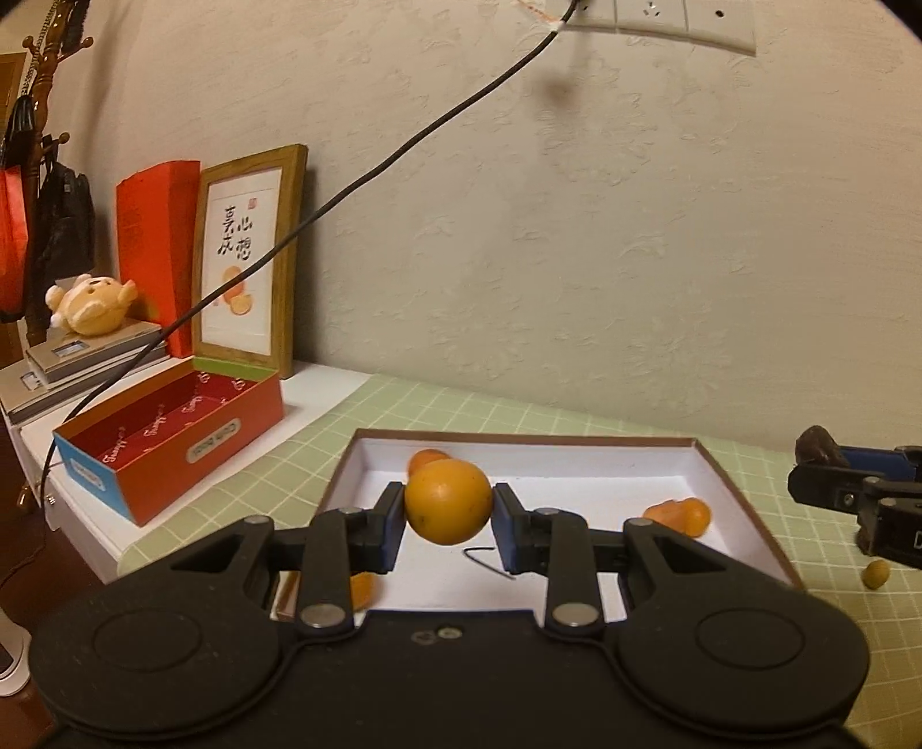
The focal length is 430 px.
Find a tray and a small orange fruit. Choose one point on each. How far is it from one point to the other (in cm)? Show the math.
Tray: pixel (606, 479), depth ≈ 39.1 cm
Small orange fruit: pixel (449, 495), depth ≈ 14.0 cm
Difference across the image ≈ 15.8 cm
Depth difference = 39.1 - 14.0 = 25.1 cm
Total distance = √(difference across the image² + depth difference²) = √(15.8² + 25.1²) = 29.7 cm
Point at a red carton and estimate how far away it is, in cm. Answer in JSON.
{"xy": [193, 435], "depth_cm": 35.2}
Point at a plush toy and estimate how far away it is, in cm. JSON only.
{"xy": [94, 307], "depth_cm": 56.6}
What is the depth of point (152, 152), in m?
0.686
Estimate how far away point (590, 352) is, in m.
0.517
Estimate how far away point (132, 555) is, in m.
0.261
